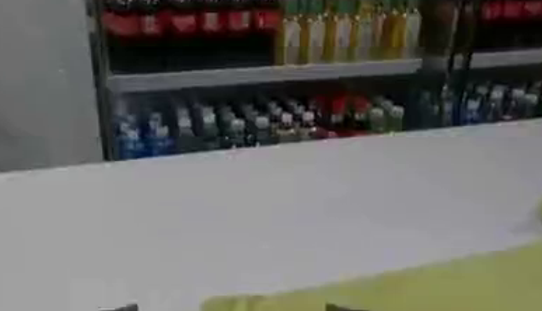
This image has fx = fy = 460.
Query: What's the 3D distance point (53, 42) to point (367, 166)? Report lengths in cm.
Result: about 142.8 centimetres
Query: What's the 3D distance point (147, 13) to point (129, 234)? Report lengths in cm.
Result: about 91.2 centimetres
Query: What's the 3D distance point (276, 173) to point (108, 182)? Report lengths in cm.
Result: about 16.8 centimetres
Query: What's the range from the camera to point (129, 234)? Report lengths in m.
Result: about 0.350 metres
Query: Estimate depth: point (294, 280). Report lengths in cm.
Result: about 31.1 centimetres
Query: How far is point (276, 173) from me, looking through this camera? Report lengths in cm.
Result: about 47.5 centimetres
